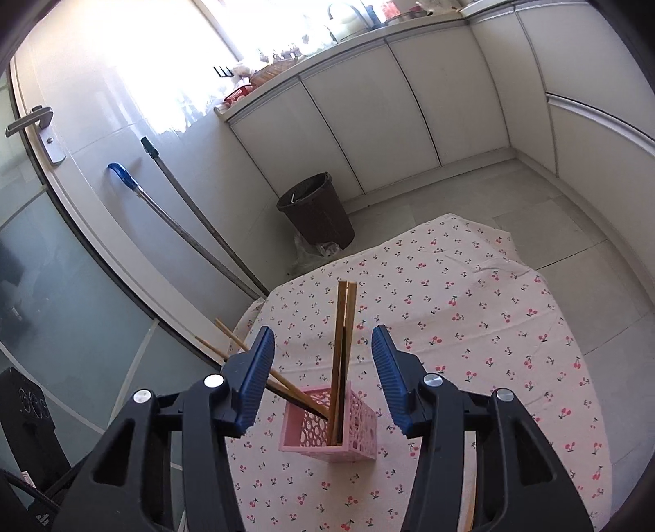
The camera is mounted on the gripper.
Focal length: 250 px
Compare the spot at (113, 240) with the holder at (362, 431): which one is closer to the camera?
The holder at (362, 431) is in front.
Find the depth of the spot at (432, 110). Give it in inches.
About 33.5 inches.
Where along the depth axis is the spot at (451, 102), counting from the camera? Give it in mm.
Looks like 802 millimetres.
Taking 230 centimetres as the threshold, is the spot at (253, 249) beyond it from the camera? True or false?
false
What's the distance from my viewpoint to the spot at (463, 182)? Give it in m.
About 0.997 metres.
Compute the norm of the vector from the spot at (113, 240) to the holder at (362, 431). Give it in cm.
I get 51.7 centimetres.
